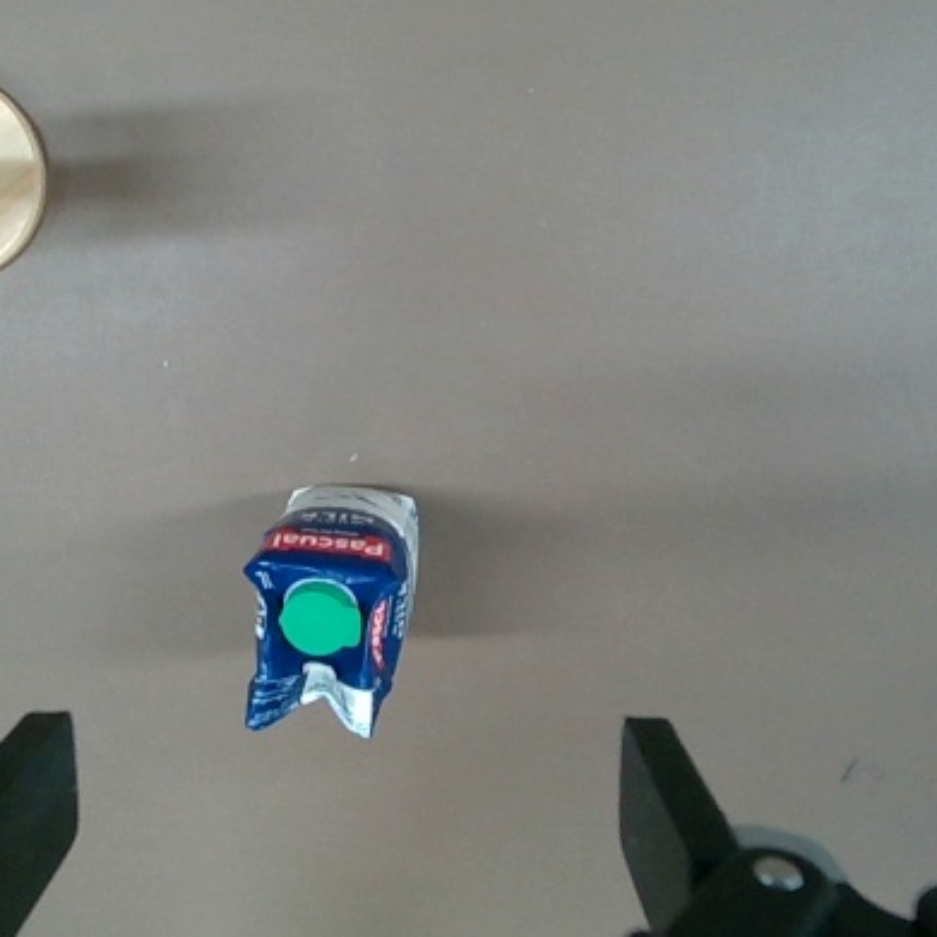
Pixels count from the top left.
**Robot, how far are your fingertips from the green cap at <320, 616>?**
23.3cm

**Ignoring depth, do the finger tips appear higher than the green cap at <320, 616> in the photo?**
no

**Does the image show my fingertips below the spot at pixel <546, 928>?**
no

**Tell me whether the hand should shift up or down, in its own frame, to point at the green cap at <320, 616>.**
down

